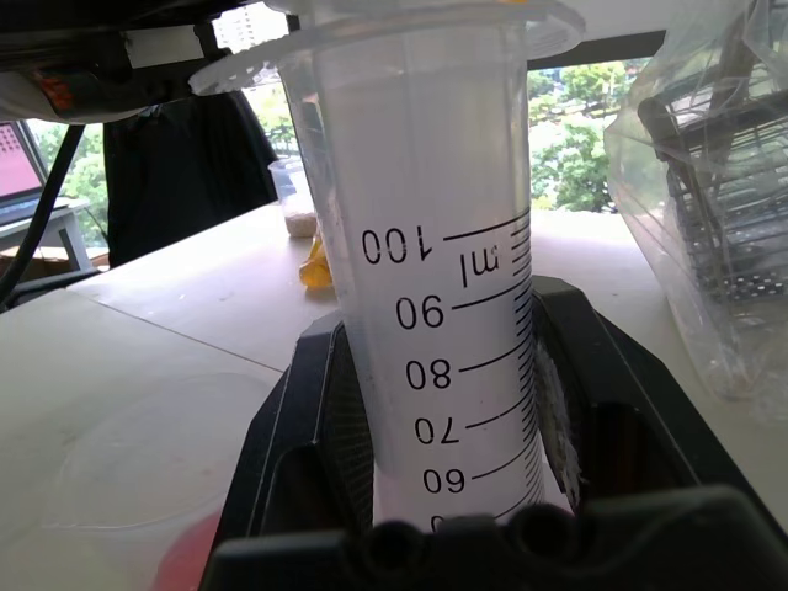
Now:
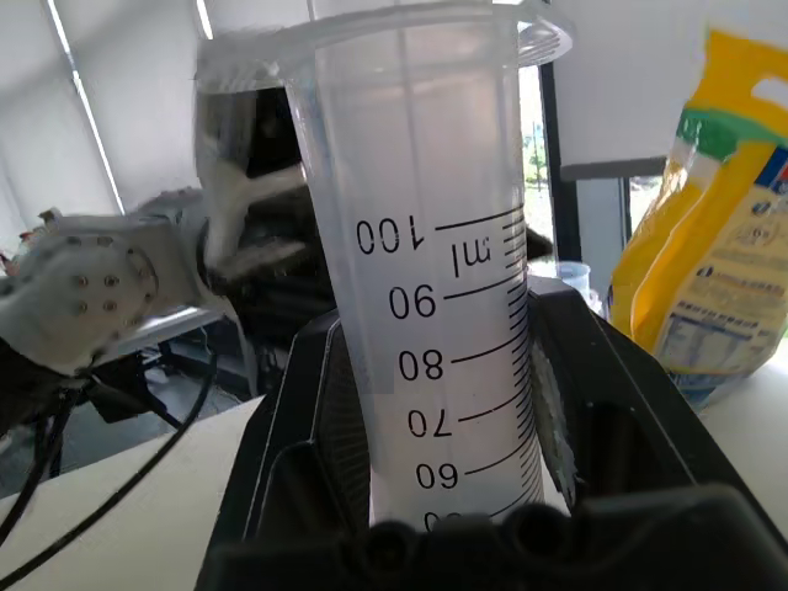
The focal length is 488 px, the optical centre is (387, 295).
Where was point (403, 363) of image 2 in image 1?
moved
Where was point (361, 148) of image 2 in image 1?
moved
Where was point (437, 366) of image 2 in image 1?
moved
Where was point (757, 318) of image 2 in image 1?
hidden
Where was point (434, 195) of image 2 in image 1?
moved
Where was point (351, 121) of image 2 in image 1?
moved
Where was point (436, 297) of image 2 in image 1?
moved
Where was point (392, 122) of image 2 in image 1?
moved
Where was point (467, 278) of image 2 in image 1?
moved
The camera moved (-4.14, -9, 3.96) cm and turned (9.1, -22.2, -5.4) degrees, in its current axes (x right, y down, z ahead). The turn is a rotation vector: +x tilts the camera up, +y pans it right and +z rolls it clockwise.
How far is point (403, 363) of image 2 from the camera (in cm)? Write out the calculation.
Same point in image 1: it moved, so can't triangulate
Depth ≈ 7.3 cm
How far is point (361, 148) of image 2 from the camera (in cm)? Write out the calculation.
Same point in image 1: it moved, so can't triangulate
Depth ≈ 6.4 cm
